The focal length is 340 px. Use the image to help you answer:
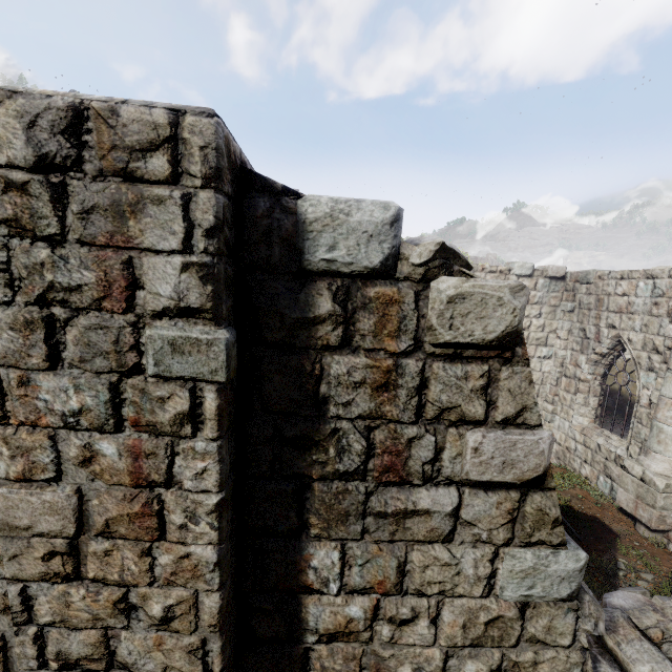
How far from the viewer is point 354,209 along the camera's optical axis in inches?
78.9

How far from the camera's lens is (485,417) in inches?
91.7

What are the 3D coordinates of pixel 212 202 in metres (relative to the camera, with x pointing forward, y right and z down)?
(1.65, -0.61, -0.66)

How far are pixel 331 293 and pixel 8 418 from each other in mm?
1908

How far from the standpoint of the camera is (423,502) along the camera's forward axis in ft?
8.00

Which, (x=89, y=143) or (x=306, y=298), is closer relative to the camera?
(x=89, y=143)

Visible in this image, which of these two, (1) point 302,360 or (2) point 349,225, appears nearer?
(2) point 349,225

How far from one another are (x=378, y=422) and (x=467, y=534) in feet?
3.73

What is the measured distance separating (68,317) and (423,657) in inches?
139

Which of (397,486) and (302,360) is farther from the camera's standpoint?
(397,486)

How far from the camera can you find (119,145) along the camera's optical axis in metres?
1.59

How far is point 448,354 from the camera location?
2.24 meters

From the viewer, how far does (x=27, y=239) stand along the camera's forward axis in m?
1.65

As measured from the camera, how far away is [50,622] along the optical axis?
6.77 ft

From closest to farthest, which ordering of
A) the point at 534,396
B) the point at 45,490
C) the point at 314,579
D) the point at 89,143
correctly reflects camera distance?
the point at 89,143 < the point at 45,490 < the point at 534,396 < the point at 314,579

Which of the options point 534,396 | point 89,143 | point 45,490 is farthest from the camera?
point 534,396

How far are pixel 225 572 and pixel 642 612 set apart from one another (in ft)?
15.3

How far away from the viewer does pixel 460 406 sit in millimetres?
2311

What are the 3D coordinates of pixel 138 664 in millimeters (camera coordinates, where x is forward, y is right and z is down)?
(2141, -1261, 2090)

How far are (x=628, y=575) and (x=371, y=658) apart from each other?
7.49 metres

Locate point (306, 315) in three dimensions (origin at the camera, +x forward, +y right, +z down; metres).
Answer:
(2.16, -0.19, -0.13)

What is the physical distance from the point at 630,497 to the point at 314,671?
30.7ft

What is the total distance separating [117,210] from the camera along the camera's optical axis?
1.64 metres
